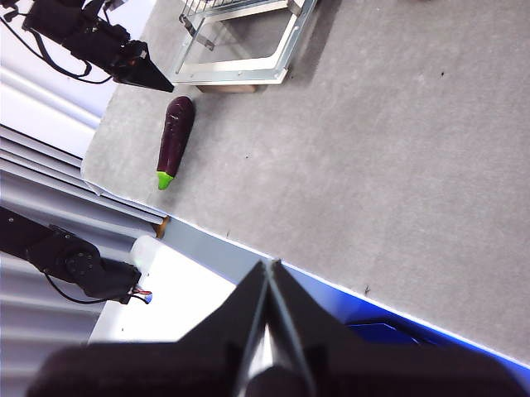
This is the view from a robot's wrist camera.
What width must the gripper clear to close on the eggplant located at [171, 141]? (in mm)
43 mm
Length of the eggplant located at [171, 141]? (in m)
0.162 m
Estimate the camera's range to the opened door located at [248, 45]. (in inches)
25.6 in
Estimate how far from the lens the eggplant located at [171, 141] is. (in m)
0.640 m
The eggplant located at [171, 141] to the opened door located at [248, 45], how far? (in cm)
21.4 cm
